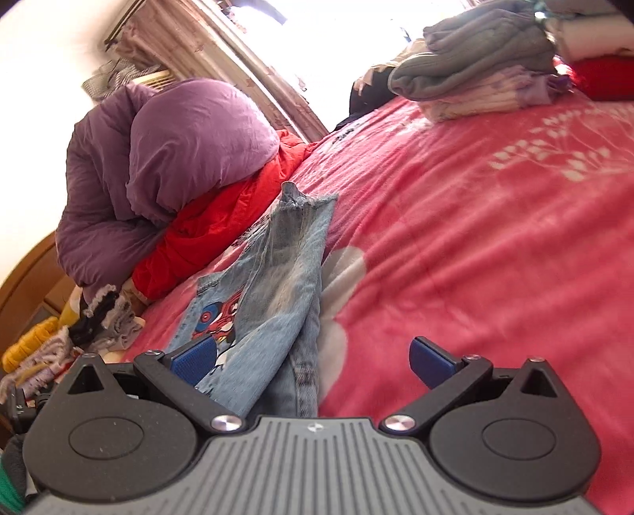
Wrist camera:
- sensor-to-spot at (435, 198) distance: 10.1 in.
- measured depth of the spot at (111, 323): 21.3 in.
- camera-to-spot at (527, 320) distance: 5.0 in.
